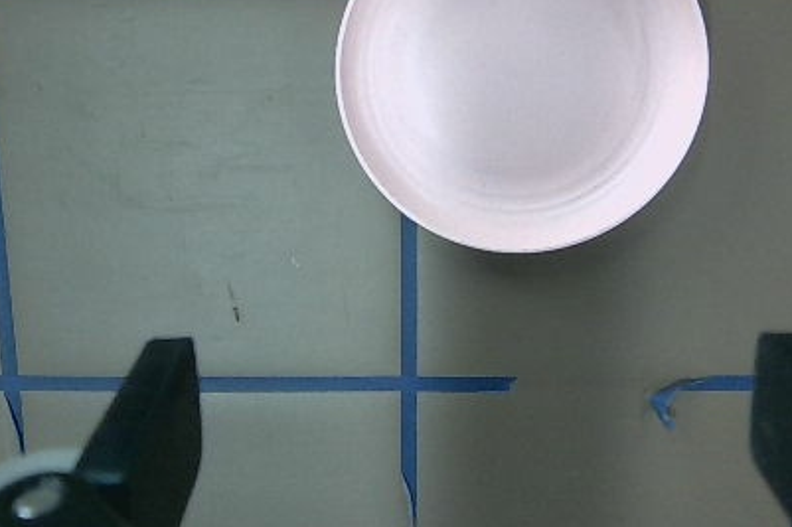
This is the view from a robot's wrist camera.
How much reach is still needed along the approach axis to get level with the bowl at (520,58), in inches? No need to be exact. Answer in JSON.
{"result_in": 14}
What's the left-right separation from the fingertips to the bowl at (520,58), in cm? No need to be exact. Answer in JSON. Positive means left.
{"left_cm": -4}
